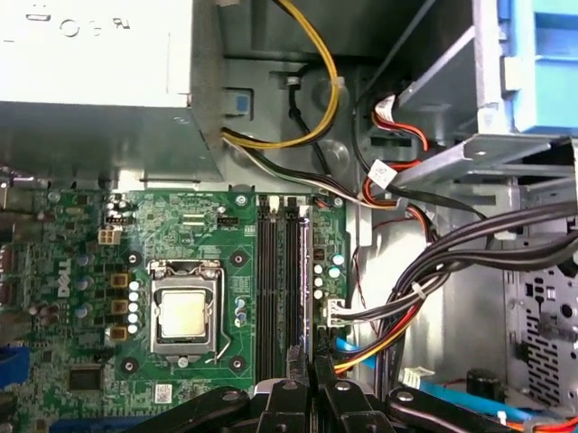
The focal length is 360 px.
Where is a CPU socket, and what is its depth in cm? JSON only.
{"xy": [187, 288], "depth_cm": 25.3}
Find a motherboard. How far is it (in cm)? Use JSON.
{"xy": [153, 298], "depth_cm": 24.8}
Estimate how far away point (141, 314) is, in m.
0.251
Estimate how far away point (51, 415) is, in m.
0.242
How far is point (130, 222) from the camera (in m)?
0.256
